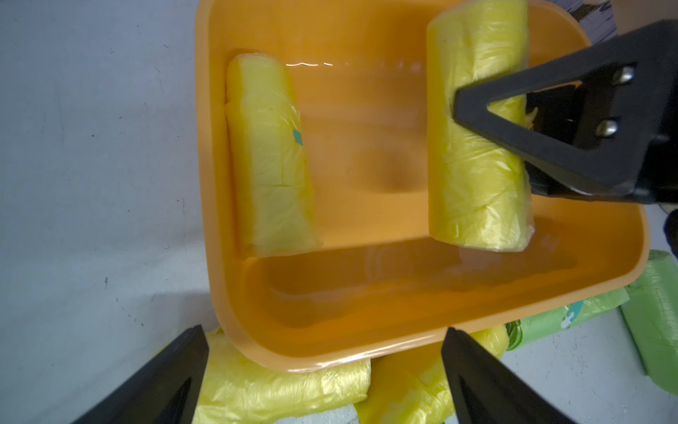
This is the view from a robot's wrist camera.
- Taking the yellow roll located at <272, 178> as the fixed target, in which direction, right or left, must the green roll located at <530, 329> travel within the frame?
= left
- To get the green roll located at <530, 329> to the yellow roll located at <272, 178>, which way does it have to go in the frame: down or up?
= up
